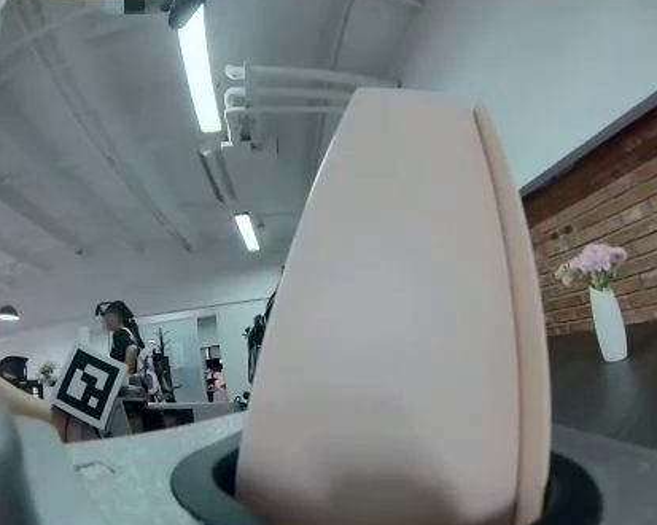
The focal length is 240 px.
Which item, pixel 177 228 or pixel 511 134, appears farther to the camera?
pixel 177 228

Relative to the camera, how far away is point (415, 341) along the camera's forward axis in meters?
0.061

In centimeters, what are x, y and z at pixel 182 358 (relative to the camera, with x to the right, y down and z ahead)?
(-331.2, 201.8, 487.2)

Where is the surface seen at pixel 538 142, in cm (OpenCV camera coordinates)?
(79.6, -51.1, 68.3)

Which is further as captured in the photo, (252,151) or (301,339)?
(252,151)

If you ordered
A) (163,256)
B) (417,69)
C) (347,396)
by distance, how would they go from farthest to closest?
(163,256), (417,69), (347,396)

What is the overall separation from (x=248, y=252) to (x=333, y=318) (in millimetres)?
5321

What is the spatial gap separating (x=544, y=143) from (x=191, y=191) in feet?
13.582

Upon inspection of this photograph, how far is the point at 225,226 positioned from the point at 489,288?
5.001 m

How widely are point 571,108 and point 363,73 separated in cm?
183.1

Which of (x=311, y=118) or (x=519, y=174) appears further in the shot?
(x=311, y=118)

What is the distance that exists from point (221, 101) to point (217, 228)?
320.1cm

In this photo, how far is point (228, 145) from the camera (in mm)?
2104

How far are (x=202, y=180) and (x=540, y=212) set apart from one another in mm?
3846

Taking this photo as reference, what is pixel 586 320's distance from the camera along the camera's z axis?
1.969 ft

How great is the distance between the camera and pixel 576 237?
2.127ft

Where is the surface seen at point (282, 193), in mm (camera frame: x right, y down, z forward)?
(-695, -1022, 3594)

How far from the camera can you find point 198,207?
154.57 inches

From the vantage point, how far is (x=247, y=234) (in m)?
3.916

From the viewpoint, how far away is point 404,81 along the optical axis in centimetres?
158.8

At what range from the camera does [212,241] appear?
509.2cm

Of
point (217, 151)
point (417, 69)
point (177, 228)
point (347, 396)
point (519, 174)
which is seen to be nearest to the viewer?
point (347, 396)

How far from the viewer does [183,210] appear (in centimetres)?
397.0
